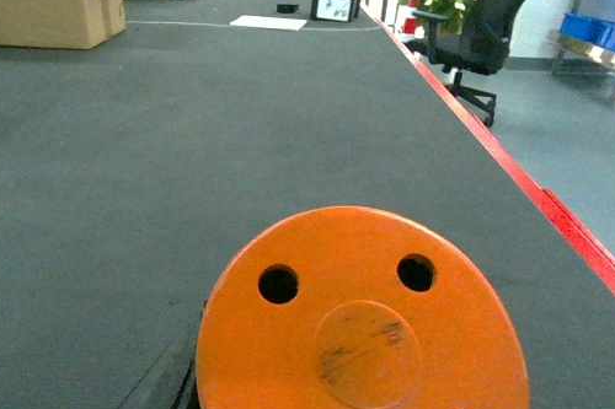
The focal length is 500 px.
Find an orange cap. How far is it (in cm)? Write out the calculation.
Location: (362, 354)
Endpoints: (198, 350), (520, 350)
Size in the image = 520 − 198 = 322 px
Real size ≈ 4.5 cm
Distance = focal length × real size ÷ size in the image = 500 × 4.5 ÷ 322 = 7.0 cm
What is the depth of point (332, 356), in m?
0.068
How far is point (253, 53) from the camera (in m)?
1.182
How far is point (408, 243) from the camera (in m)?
0.071
